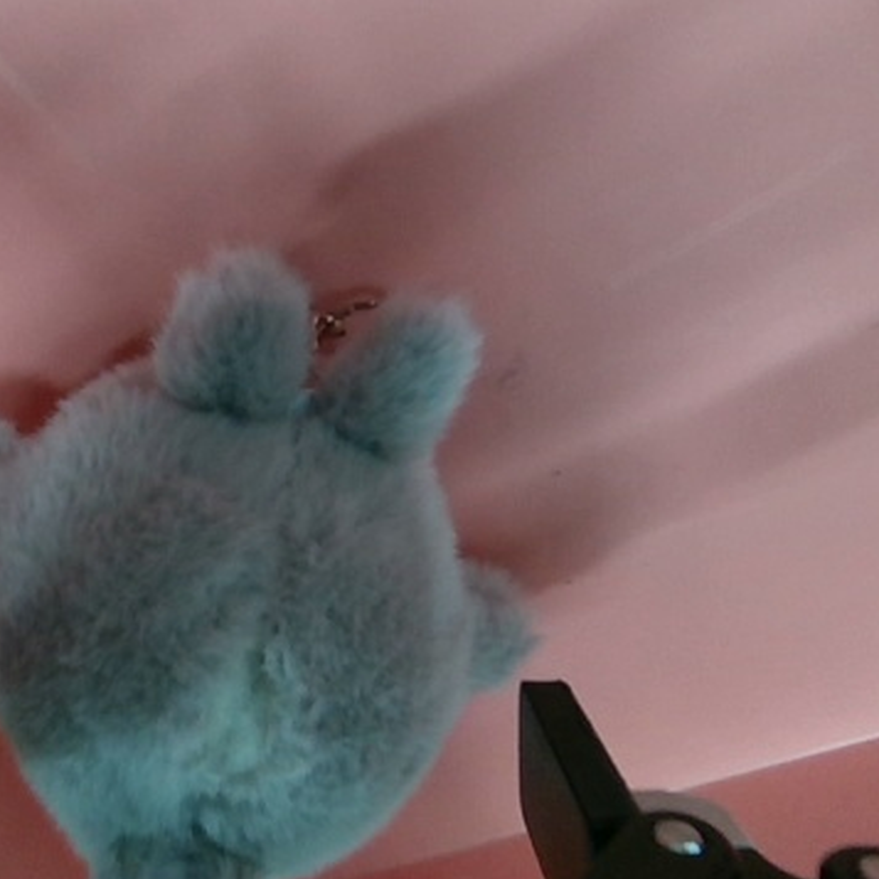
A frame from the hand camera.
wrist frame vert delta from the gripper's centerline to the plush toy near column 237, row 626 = 2.3 cm up.
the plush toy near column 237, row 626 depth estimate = 13.8 cm.
